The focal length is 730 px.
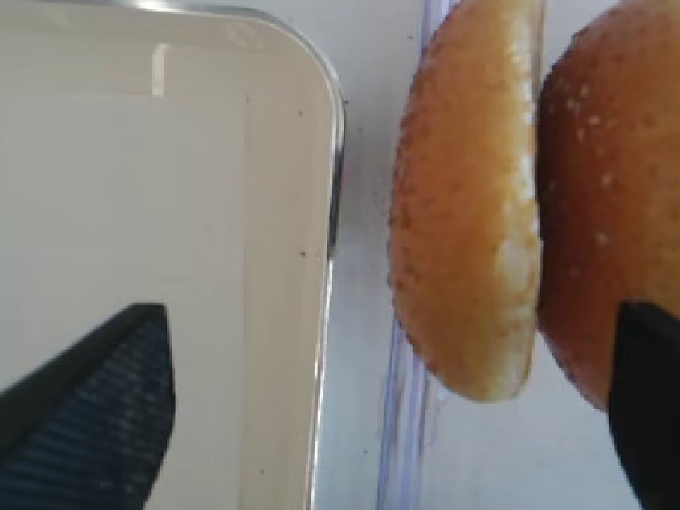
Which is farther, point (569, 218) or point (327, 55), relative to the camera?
point (327, 55)

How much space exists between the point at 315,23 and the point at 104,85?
6.7 centimetres

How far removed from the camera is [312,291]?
23.4 cm

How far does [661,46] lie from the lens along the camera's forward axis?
0.423 feet

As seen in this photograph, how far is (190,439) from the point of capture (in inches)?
9.81

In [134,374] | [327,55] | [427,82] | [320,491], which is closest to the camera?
[134,374]

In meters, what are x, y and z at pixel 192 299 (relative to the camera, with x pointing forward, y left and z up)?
(0.239, 0.046, -0.014)

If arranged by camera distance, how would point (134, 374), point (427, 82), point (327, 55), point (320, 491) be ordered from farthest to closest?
point (320, 491) > point (327, 55) > point (427, 82) > point (134, 374)

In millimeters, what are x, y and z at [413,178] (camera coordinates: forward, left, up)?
(134, -14, 14)

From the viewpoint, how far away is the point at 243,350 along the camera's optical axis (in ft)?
0.790

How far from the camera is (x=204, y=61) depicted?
0.222m

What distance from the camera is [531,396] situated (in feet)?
0.761

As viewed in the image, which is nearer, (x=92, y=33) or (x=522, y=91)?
(x=522, y=91)

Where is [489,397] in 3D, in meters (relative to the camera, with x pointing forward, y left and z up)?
(0.145, -0.029, -0.028)

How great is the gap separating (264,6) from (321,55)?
0.022m

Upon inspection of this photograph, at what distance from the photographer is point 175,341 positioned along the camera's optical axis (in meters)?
0.243

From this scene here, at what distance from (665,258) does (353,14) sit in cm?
12.6

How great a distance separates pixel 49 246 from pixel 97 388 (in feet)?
0.508

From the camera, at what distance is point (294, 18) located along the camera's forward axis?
0.217 meters

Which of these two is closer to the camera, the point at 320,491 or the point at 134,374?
the point at 134,374

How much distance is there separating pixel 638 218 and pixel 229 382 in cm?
15.3

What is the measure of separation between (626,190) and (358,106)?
10.8cm

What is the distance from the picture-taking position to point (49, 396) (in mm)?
92
